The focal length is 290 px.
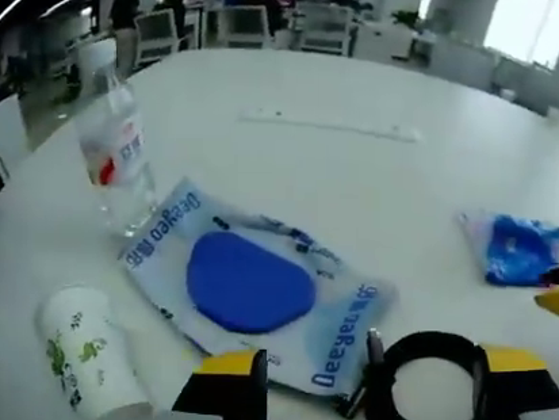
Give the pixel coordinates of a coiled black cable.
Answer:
(431, 399)

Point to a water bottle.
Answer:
(117, 155)

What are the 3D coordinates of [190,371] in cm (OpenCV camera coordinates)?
(-6.8, 10.5, 16.8)

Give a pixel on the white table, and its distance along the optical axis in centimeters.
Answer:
[306, 179], 32.5 centimeters

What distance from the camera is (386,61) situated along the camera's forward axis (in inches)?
101.65

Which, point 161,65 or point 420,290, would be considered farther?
point 161,65

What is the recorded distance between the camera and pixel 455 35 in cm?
348.9

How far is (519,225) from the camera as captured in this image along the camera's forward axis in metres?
0.225

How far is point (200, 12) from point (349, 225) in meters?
3.622

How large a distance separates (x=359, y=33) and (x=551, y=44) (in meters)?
2.103

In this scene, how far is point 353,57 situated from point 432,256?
2.911 metres

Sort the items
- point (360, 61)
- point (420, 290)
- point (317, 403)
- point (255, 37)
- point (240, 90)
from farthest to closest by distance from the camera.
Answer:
point (255, 37) > point (360, 61) > point (240, 90) > point (420, 290) > point (317, 403)

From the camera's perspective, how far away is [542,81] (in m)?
1.409

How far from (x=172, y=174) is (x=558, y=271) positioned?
1.385 ft

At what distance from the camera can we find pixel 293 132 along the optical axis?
414 mm

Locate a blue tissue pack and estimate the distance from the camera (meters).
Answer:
(516, 251), 0.228 meters

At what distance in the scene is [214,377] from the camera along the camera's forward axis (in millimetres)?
88

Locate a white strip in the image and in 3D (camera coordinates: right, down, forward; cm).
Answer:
(329, 125), at (7.4, -13.3, 43.5)

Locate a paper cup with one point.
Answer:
(91, 350)

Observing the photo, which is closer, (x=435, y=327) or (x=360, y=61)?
(x=435, y=327)

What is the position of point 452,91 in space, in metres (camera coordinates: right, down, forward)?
(0.509, -0.385, 0.722)

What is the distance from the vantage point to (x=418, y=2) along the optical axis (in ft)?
12.184

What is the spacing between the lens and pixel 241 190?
1.017ft
